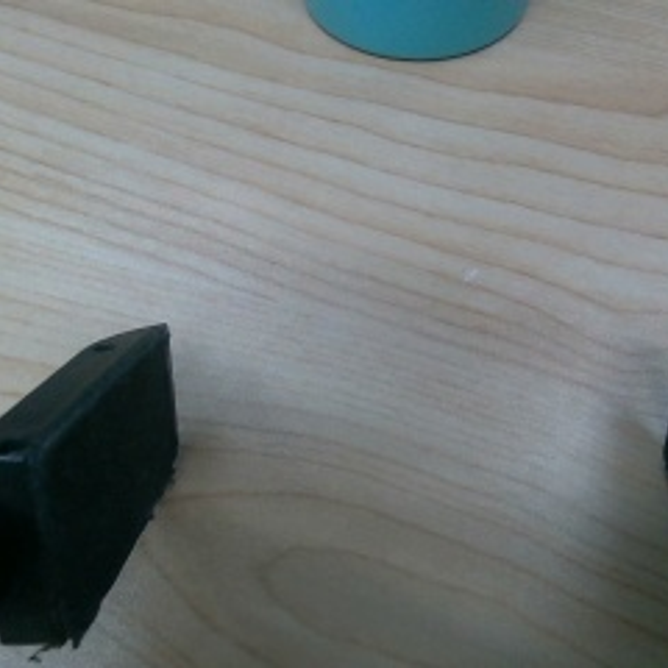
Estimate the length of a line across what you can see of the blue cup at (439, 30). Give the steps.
Real size ≈ 4.4 cm
Endpoints: (324, 30), (510, 30)
Size in the image = 510 - 324 = 186 px
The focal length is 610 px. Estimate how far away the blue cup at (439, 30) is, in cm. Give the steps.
Distance = focal length · real size / size in the image = 610 · 4.4 / 186 = 14.4 cm
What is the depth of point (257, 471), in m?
0.10
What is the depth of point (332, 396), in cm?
10.4
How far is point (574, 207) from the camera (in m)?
0.12
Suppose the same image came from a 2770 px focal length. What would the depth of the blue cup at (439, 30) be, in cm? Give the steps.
Distance = focal length · real size / size in the image = 2770 · 4.4 / 186 = 65.5 cm
